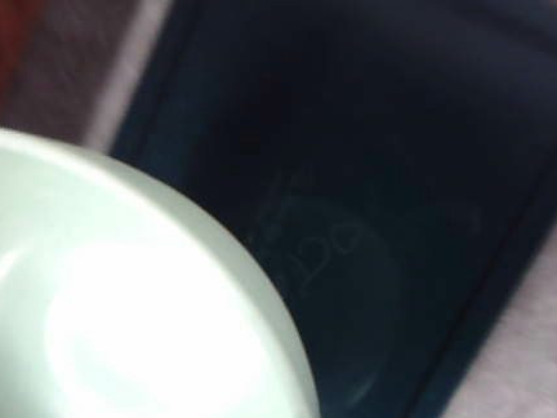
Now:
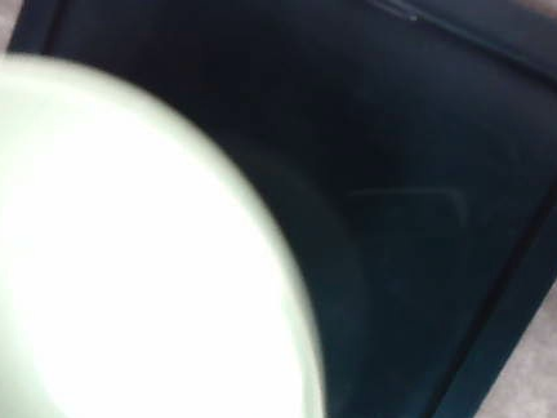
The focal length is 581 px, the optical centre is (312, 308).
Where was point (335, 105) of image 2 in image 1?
[398, 68]
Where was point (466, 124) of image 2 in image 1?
[499, 80]
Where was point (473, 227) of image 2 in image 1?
[505, 161]
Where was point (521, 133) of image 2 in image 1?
[543, 86]
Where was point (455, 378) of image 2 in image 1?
[490, 281]
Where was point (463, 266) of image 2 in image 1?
[497, 192]
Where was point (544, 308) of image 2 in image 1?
out of view
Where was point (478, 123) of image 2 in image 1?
[509, 79]
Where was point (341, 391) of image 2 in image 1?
[399, 295]
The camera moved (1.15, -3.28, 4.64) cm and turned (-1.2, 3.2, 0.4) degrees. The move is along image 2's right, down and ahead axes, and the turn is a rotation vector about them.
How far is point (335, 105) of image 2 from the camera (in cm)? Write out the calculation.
In image 1: (398, 68)
Lens distortion: small
Corrected for the turn = (398, 68) rotated by (1.2, -3.2, -0.4) degrees = (364, 55)
Parallax in y = 55 - 105 = -50 px
Pixels from centre = 55 - 308 = -253 px
Depth = (focal length · move down - pixels from centre · move ahead) / parallax = (581 · (-3.28) - (-253) · 4.64) / (-50) = (-1905.68 - (-1173.92)) / (-50) = -731.76 / (-50) = 14.6 cm
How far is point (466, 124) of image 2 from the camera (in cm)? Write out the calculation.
In image 1: (499, 80)
Lens distortion: small
Corrected for the turn = (499, 80) rotated by (1.2, -3.2, -0.4) degrees = (464, 68)
Parallax in y = 68 - 124 = -56 px
Pixels from centre = 68 - 308 = -240 px
Depth = (focal length · move down - pixels from centre · move ahead) / parallax = (581 · (-3.28) - (-240) · 4.64) / (-56) = (-1905.68 - (-1113.6)) / (-56) = -792.08 / (-56) = 14.1 cm
